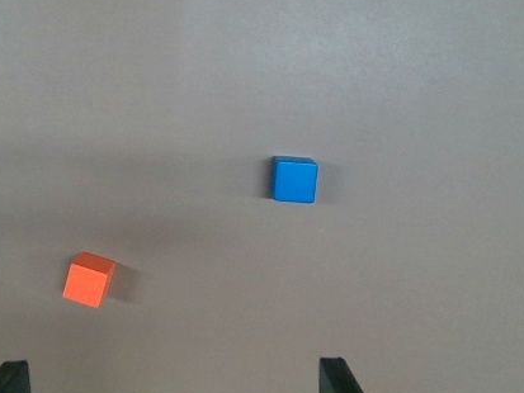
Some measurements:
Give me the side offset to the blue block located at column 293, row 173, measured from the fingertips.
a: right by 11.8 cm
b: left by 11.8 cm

a

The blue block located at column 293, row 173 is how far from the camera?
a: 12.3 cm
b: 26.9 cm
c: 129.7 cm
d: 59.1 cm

d

